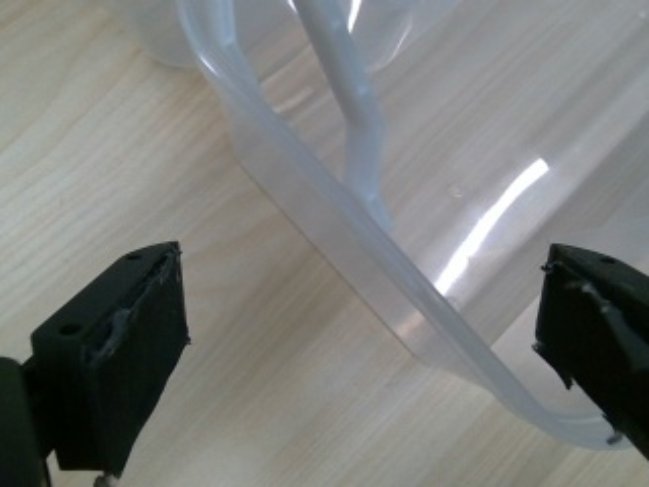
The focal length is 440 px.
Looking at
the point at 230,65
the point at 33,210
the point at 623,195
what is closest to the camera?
the point at 33,210

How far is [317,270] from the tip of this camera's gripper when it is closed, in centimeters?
10.1

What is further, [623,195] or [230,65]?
[623,195]

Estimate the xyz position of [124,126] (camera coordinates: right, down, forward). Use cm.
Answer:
(-9.6, -5.6, 21.0)

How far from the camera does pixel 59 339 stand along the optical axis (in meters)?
0.062

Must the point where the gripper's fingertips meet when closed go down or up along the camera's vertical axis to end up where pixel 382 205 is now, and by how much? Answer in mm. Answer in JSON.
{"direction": "up", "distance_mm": 26}

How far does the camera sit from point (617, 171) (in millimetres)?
242

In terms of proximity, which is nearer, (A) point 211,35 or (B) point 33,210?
(B) point 33,210

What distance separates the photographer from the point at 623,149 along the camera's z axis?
244mm

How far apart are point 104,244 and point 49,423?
151 millimetres

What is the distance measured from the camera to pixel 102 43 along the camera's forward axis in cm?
21.4

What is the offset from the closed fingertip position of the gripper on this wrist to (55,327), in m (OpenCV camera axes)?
(-0.049, 0.005, -0.048)

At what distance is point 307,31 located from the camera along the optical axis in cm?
22.8

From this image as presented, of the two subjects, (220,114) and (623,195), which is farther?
(623,195)

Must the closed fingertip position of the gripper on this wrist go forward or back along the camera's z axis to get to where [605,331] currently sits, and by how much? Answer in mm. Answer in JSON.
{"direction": "back", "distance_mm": 37}

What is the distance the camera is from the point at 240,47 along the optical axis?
222 mm

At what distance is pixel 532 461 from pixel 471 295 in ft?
0.282

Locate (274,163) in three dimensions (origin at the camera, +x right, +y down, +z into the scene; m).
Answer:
(-0.024, -0.039, 0.217)

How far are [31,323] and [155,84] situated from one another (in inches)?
4.91

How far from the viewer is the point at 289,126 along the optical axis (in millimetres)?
220

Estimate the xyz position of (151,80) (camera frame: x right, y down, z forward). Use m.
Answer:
(-0.085, -0.080, 0.215)

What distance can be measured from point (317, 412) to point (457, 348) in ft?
0.247

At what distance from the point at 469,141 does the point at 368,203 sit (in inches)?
2.59

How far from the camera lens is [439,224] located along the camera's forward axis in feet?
0.736

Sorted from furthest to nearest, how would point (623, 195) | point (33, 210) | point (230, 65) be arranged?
point (623, 195) > point (230, 65) > point (33, 210)

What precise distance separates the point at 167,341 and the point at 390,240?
5.82 inches

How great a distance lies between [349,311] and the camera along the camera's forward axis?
21.3 centimetres
